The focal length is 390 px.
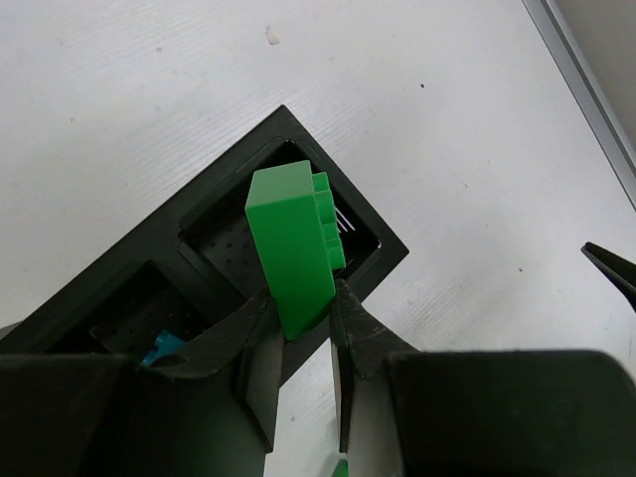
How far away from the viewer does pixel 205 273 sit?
0.618ft

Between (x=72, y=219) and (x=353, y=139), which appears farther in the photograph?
(x=353, y=139)

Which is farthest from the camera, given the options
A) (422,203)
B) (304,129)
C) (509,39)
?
(509,39)

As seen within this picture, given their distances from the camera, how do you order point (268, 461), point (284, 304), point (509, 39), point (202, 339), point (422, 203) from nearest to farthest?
point (202, 339) → point (284, 304) → point (268, 461) → point (422, 203) → point (509, 39)

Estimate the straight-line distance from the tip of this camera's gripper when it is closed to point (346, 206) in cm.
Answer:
7.6

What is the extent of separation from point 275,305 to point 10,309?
10.16 inches

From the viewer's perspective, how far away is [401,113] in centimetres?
36.6

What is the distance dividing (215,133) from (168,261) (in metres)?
0.17

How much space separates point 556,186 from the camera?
41.5 centimetres

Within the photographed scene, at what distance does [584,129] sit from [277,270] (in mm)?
461

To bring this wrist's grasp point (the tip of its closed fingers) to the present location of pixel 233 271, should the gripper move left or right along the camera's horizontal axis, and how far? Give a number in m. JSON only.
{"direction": "left", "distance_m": 0.062}

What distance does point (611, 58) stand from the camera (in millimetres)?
449

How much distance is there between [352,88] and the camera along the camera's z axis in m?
0.35

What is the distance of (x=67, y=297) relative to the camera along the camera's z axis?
17.2 centimetres

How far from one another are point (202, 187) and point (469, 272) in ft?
0.94

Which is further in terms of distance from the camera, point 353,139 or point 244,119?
point 353,139

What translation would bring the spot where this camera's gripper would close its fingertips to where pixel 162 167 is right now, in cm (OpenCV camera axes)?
(-12.0, -7.7, 15.7)

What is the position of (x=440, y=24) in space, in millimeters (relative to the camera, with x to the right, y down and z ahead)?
(119, -217, 381)

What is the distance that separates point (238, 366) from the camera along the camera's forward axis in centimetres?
7.6

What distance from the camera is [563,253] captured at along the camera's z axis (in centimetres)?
41.5

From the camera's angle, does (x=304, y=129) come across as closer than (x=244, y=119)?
Yes

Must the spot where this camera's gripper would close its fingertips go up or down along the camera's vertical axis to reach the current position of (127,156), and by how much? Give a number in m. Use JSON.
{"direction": "up", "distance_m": 0.084}

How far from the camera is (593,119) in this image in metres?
0.44

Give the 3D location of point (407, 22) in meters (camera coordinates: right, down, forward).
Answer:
(0.084, -0.213, 0.371)

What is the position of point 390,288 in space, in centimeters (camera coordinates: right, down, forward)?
(6.3, 4.1, 35.8)

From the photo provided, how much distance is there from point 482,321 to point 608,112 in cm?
29.8

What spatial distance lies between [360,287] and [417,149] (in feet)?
0.68
